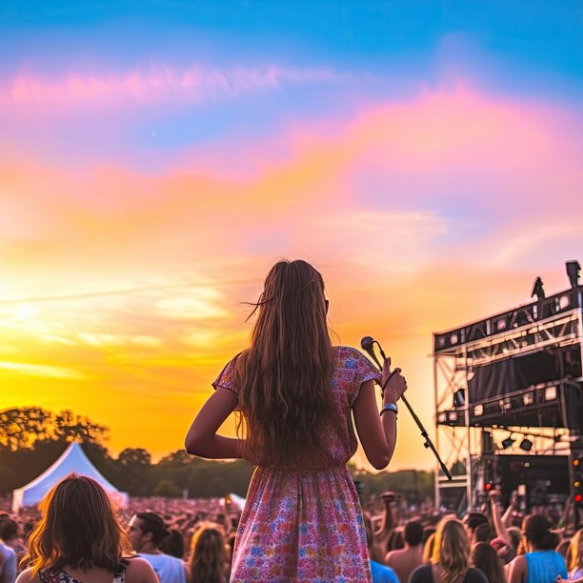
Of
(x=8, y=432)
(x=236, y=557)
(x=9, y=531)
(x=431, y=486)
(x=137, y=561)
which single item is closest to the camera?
(x=236, y=557)

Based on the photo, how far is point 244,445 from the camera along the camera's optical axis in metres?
2.78

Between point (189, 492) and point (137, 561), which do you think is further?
point (189, 492)

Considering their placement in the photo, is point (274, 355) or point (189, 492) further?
point (189, 492)

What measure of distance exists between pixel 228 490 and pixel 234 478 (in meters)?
2.43

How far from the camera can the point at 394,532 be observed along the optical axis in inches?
345

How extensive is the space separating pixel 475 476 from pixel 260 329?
987 inches

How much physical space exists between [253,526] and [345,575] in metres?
0.31

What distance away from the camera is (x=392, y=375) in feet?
9.36

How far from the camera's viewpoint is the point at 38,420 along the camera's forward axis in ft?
79.7

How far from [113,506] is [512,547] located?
19.3 feet

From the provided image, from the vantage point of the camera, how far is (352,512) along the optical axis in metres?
2.67

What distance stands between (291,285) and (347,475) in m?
0.61

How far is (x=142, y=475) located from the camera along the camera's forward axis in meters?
25.5

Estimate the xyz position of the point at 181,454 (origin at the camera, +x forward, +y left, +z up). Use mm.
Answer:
(24594, 3008, -4468)

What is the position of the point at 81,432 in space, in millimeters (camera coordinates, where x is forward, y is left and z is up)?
(22472, 5246, -3534)

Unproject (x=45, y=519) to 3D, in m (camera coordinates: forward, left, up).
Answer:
(3.35, 0.92, -0.85)

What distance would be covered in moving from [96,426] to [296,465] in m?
21.9

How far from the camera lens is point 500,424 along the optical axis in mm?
26761

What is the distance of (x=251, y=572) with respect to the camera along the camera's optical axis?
8.45 ft

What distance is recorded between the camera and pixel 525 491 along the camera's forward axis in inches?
938

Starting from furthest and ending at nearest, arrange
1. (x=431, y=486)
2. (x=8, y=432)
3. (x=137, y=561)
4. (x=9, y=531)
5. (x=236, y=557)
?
(x=431, y=486) → (x=8, y=432) → (x=9, y=531) → (x=137, y=561) → (x=236, y=557)
